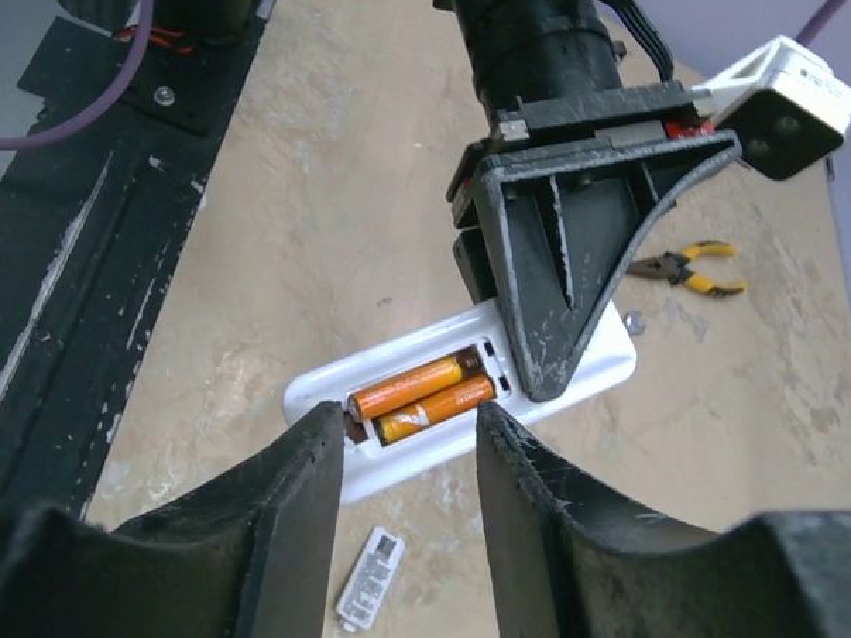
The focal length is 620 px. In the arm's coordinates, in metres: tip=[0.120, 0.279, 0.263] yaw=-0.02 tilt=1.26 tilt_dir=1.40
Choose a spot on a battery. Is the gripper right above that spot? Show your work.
Battery: at (459, 398)
Where the gripper would land: (230, 507)
Gap right in the picture ≈ 0.045 m
Gap up in the picture ≈ 0.022 m
Picture right, in the arm's axes = (cos(yaw), sin(yaw)) = (cos(-0.02), sin(-0.02)) = (1.000, -0.020)
Picture up, in the arm's axes = (-sin(yaw), cos(yaw)) = (0.020, 1.000)
Move = gap right * picture right + gap up * picture up = 0.045 * (1.000, -0.020) + 0.022 * (0.020, 1.000) = (0.045, 0.021) m
Target = tip + move = (0.120, 0.279) + (0.045, 0.021) = (0.165, 0.300) m
Length of the move = sqrt(0.045^2 + 0.021^2) = 0.050 m
Lined up (within 0.02 m)? 0.050 >= 0.02, so no
